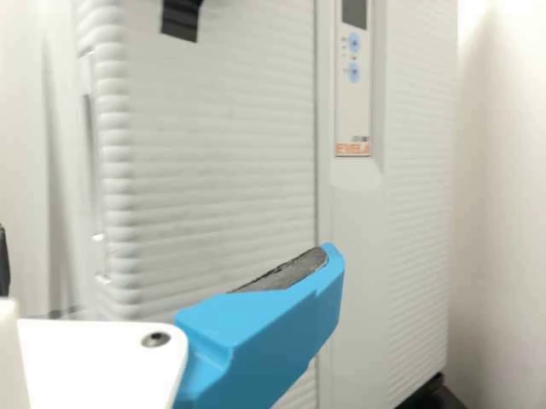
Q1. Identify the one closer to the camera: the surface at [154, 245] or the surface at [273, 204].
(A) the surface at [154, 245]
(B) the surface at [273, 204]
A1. (A)

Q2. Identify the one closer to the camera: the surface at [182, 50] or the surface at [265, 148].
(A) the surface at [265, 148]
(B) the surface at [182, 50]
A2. (B)

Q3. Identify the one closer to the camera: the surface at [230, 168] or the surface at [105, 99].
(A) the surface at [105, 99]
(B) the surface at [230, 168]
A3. (A)

